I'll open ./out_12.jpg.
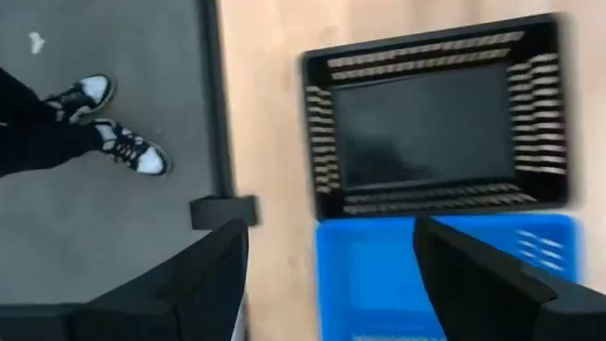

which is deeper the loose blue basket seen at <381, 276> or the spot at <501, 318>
loose blue basket seen at <381, 276>

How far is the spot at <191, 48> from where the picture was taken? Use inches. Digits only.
43.2

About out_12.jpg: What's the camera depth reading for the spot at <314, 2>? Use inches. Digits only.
11.0

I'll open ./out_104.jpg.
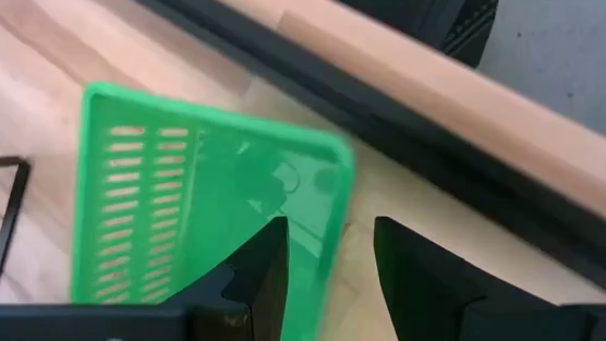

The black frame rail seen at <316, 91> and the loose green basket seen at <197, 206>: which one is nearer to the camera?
black frame rail

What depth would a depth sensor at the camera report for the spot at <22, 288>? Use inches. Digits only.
11.1

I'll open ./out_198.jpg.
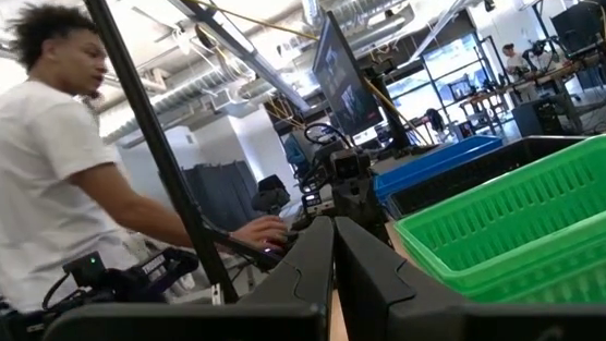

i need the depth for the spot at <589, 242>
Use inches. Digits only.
5.8

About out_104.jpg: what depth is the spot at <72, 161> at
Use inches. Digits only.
9.4

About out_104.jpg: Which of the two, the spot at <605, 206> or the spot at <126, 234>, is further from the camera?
spot at <126, 234>

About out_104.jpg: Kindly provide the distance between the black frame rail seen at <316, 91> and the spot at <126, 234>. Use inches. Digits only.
4.6

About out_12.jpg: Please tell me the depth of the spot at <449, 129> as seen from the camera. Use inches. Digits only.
10.3

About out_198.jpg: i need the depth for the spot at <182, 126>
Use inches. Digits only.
201.2

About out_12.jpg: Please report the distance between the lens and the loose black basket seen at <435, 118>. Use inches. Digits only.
10.4

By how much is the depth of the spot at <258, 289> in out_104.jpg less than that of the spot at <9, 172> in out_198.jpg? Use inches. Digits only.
27.9

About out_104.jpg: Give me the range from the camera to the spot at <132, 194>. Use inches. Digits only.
6.8

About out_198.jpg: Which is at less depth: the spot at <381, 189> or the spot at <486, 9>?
spot at <381, 189>

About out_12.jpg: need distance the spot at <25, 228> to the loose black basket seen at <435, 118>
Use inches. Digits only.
59.8

